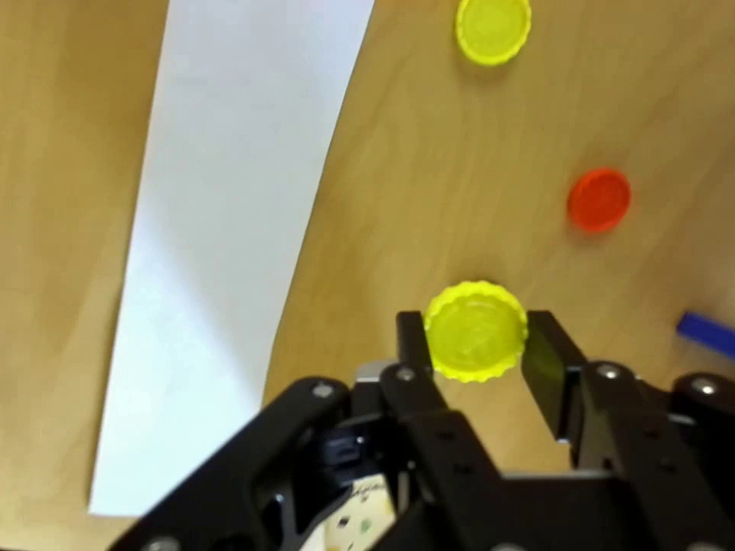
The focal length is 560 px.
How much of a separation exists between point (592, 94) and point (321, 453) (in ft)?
0.708

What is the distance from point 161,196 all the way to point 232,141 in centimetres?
3.8

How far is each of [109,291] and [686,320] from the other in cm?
30.6

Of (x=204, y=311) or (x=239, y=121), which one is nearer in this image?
(x=239, y=121)

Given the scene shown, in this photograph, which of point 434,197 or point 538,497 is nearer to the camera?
point 538,497

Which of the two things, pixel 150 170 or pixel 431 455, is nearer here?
pixel 431 455

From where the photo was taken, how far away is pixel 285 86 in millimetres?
229

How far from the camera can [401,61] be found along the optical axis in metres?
0.234

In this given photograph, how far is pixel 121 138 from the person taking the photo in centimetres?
22.6

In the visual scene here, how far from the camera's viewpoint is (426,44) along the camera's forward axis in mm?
233

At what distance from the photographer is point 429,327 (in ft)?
0.542

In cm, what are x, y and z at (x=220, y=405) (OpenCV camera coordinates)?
(-7.6, 6.7, 28.9)

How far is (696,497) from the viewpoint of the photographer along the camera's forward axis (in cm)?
8.0

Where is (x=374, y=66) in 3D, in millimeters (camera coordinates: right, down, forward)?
(3, -86, 233)

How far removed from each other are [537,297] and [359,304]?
0.096m

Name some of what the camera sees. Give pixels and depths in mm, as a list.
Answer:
- yellow chip (475, 331): 165 mm

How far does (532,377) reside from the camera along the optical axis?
0.160 m

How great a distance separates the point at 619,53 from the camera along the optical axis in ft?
0.818
